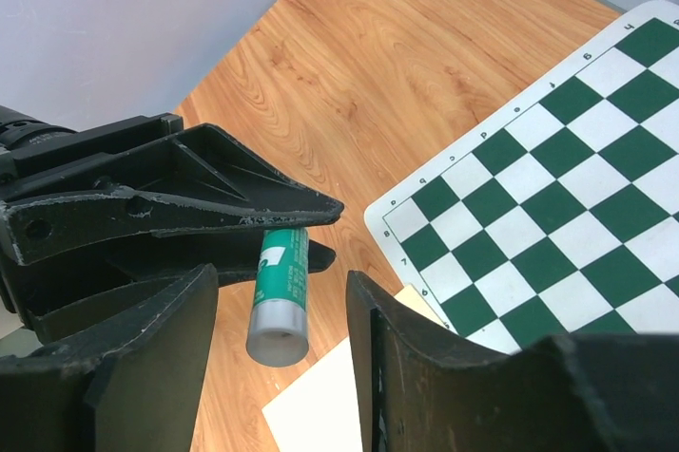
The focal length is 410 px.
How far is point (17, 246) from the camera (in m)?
0.13
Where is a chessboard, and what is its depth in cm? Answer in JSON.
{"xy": [539, 230], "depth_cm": 35.7}
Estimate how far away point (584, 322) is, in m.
0.32
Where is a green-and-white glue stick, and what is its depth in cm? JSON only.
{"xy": [279, 331], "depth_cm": 12.9}
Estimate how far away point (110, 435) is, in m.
0.06
